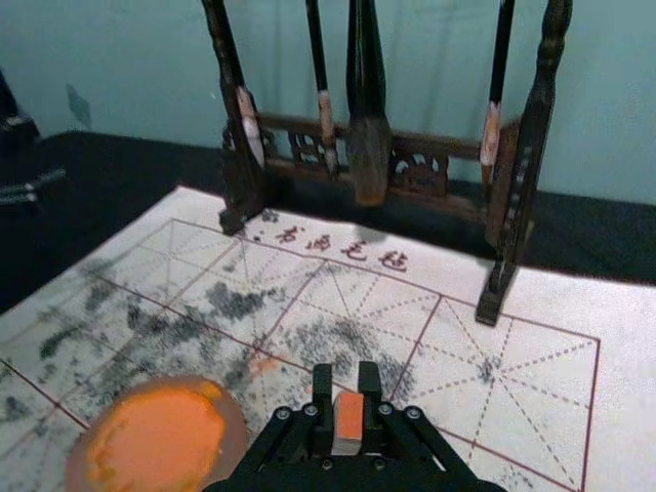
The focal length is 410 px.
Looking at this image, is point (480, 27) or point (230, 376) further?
point (480, 27)

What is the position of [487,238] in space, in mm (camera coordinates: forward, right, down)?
(283, 114, -6)

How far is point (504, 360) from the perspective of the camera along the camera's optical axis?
0.821ft

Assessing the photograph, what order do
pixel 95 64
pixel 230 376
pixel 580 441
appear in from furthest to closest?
pixel 95 64
pixel 230 376
pixel 580 441

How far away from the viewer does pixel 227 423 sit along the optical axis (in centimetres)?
22.9

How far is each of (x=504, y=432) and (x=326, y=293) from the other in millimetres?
152

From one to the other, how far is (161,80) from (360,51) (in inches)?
16.59

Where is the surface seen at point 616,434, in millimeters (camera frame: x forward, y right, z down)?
(208, 151, 98)

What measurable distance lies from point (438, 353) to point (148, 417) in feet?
0.601

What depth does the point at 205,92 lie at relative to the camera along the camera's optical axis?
1.741ft

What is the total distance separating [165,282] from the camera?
0.359 m

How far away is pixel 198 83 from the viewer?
528 millimetres

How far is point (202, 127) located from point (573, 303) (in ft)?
1.632

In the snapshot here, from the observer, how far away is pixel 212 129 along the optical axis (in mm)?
561

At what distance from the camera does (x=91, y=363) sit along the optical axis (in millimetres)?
298

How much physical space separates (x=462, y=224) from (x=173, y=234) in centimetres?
28.5

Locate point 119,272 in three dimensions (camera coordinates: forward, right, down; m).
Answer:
(0.382, -0.196, 0.025)

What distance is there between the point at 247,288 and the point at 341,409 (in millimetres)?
210

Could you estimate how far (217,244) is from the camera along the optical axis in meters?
0.392

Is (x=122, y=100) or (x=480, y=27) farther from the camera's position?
(x=122, y=100)

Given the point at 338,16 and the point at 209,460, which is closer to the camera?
the point at 209,460

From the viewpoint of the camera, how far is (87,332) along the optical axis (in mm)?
324

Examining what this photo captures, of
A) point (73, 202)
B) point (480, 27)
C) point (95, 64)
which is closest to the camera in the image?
point (480, 27)
